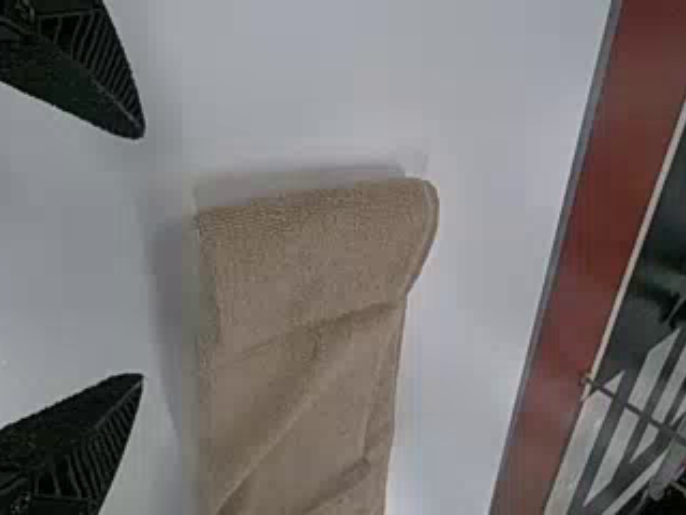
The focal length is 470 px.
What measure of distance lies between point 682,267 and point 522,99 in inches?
154.56

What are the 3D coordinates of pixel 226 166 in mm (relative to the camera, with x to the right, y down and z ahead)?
(-66, -51, 258)

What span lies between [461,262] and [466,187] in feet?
0.243

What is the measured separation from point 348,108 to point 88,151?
150 millimetres

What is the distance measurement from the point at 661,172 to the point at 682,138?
0.700 feet

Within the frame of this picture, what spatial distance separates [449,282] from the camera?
0.425 m

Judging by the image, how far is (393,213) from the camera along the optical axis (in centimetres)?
31.4

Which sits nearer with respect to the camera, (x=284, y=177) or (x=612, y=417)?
(x=284, y=177)

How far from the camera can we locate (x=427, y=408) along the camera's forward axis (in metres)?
0.500

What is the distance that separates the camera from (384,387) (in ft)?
1.380

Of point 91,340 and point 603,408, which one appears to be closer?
point 91,340

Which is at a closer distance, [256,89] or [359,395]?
[256,89]

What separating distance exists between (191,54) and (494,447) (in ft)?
2.061

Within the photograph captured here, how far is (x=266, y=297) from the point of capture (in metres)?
0.281

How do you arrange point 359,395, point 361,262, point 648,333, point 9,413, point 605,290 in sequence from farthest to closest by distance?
point 648,333 > point 605,290 > point 359,395 > point 361,262 > point 9,413

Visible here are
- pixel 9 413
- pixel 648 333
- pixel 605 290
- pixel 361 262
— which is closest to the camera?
pixel 9 413

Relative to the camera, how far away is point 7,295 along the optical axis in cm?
22.0

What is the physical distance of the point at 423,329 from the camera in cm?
43.5

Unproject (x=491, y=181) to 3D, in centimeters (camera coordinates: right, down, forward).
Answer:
(12.7, -6.5, 39.9)

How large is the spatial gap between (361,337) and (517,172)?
206 mm

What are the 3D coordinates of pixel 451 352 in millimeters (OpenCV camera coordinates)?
(111, 98, 480)

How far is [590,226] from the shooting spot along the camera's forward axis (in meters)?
2.368

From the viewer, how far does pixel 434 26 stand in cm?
30.0
